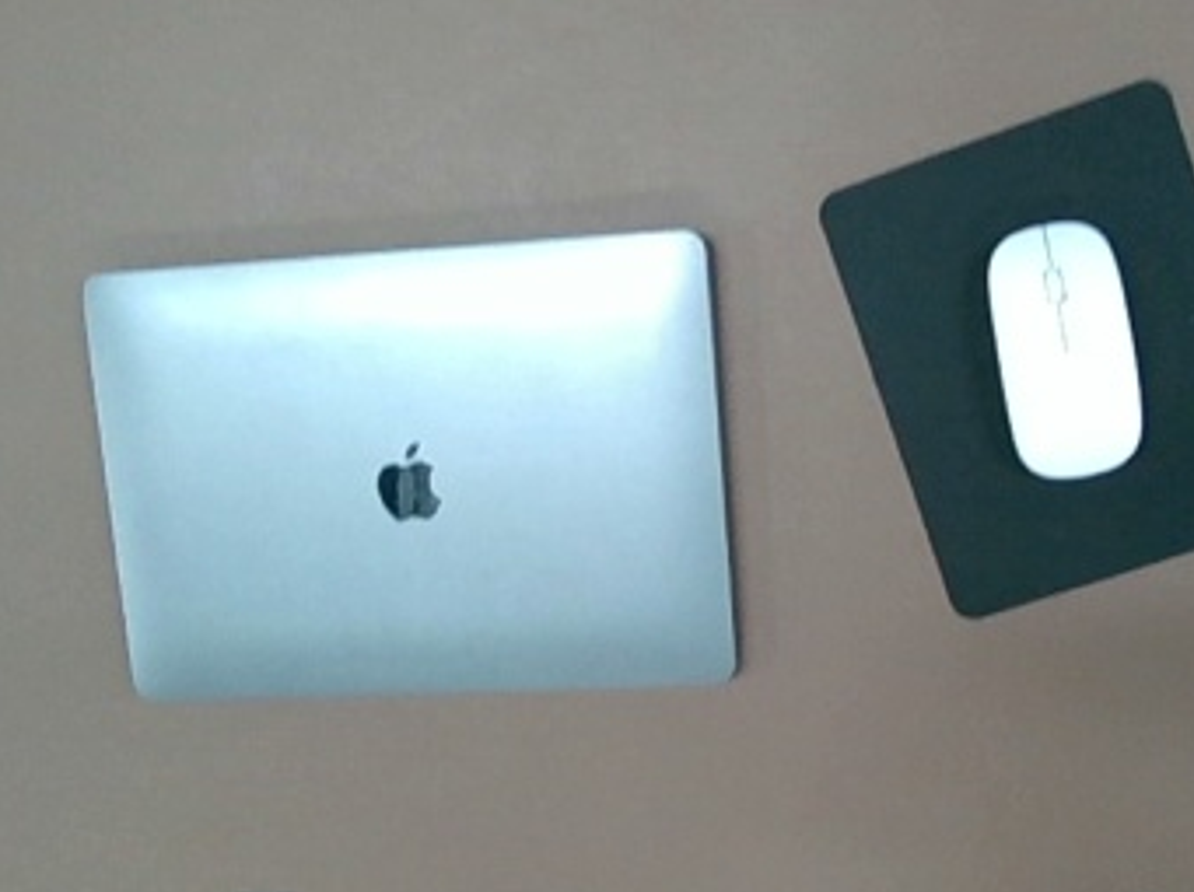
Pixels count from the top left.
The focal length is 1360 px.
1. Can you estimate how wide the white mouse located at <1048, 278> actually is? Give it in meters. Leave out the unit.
0.057
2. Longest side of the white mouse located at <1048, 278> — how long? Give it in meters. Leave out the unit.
0.112
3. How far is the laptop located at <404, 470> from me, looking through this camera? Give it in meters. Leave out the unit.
0.644
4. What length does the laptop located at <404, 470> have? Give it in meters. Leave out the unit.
0.304
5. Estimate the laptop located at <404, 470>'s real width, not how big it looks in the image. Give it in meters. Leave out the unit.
0.210
